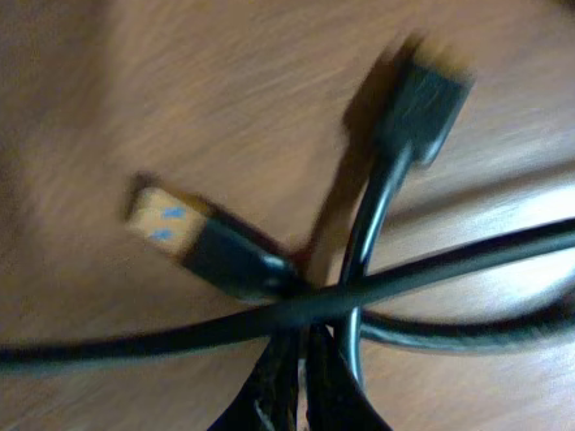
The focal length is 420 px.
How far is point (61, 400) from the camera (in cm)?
10.0
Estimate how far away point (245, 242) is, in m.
0.096
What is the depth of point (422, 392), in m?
0.100
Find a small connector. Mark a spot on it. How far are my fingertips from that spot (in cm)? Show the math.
Where the fingertips would meet: pixel (306, 350), depth ≈ 9.5 cm
Small connector: pixel (194, 231), depth ≈ 9.6 cm
Ahead = object depth - fingertip depth = 9.6 - 9.5 = 0.1 cm
Right of the fingertips ≈ -2.5 cm
Down from the fingertips ≈ -2.7 cm
Straight-line distance = √(ahead² + right² + down²) = √(0.1² + (-2.5)² + (-2.7)²) = 3.7 cm
